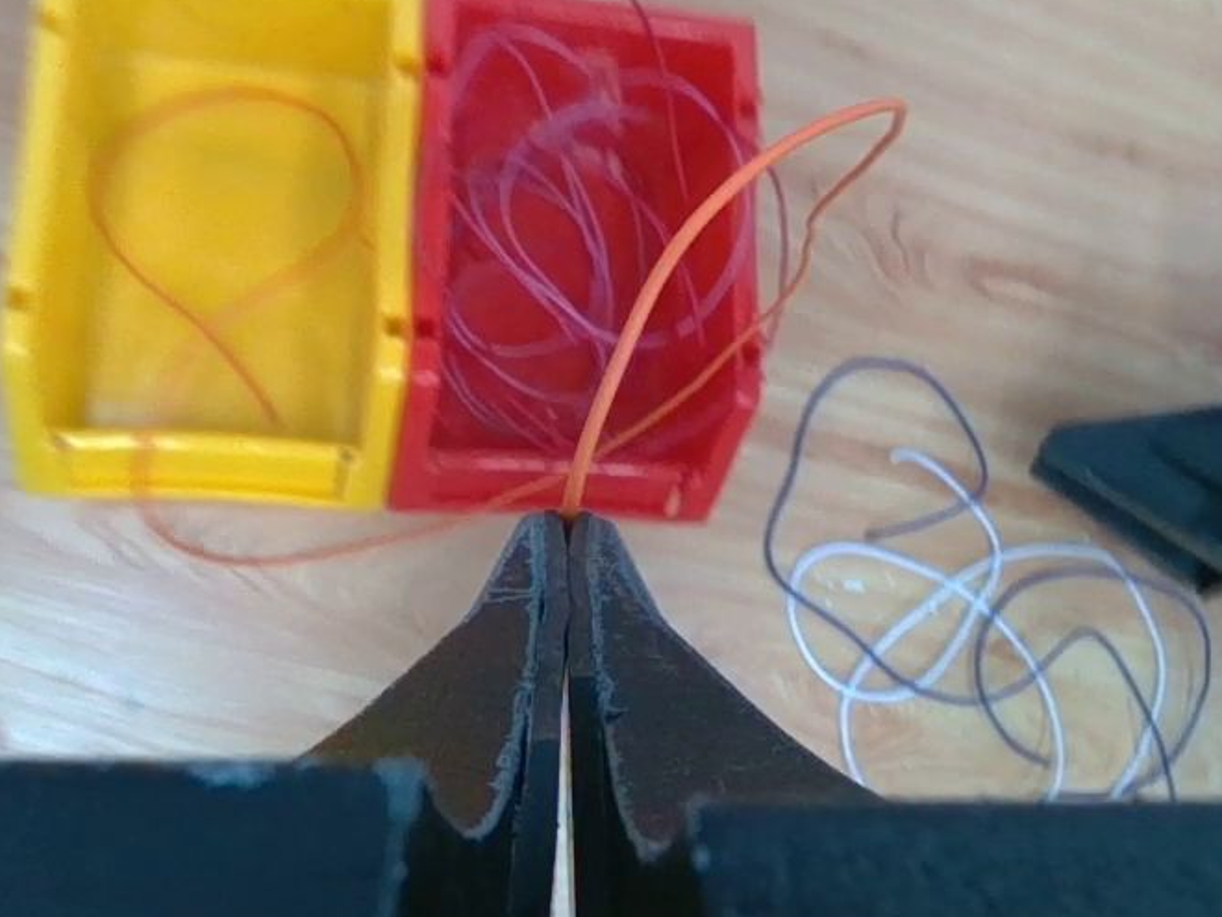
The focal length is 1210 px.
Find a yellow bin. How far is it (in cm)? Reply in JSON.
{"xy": [200, 352], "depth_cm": 44.3}
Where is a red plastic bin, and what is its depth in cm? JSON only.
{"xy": [506, 371], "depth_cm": 46.9}
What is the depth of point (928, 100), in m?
0.541
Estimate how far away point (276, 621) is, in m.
0.438
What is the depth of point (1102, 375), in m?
0.543
